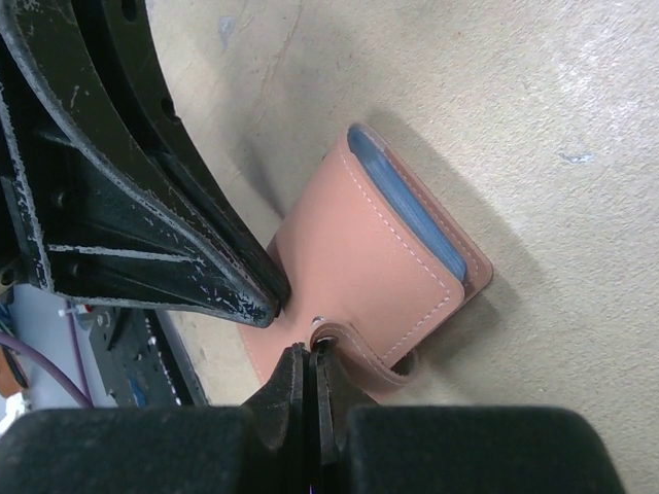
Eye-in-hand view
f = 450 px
(1) Could you check which is nearer to the camera, the spot at pixel (x=488, y=400) or the spot at pixel (x=615, y=46)?
Solution: spot at pixel (x=615, y=46)
(2) Which lies at a shorter distance from the camera: the spot at pixel (x=658, y=193) or the spot at pixel (x=105, y=206)?
Solution: spot at pixel (x=658, y=193)
(3) Is it the spot at pixel (x=484, y=224) or the spot at pixel (x=309, y=399) that's farther from the camera?
Solution: spot at pixel (x=484, y=224)
(4) What's the as-the-crow-flies distance from the spot at pixel (x=309, y=399) to the spot at pixel (x=488, y=400)? (in cm) Digits only.
Solution: 7.6
(5) how far away is the spot at pixel (x=356, y=354) from the camera in this shot
(in cm) Digits only.
Solution: 14.4
